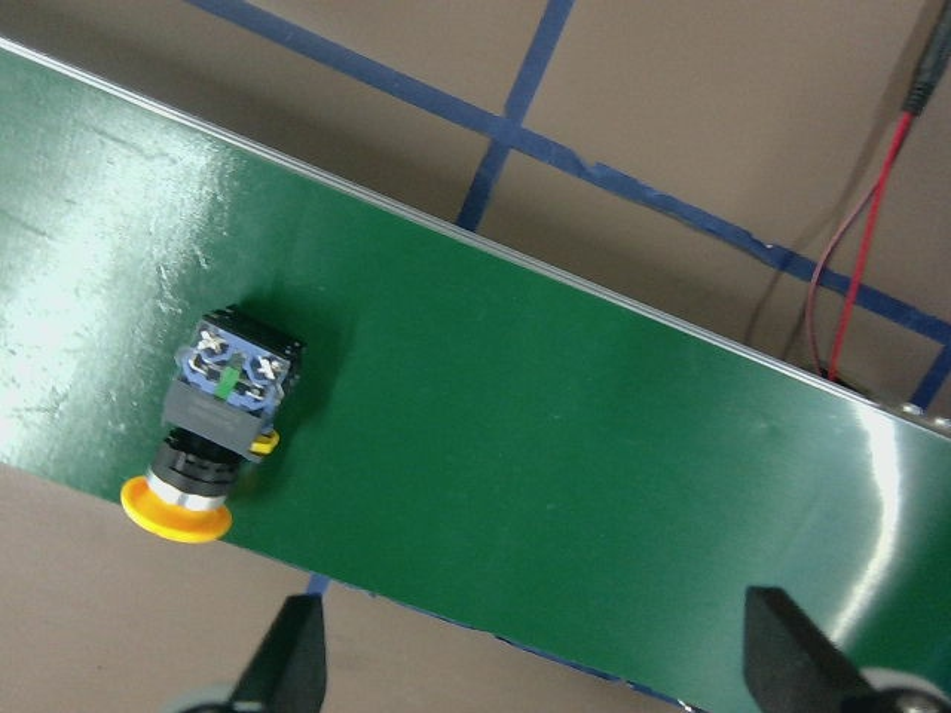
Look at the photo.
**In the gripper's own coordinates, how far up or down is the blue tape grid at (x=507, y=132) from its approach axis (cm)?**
Up: 14 centimeters.

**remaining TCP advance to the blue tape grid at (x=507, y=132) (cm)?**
Roughly 16 centimeters.

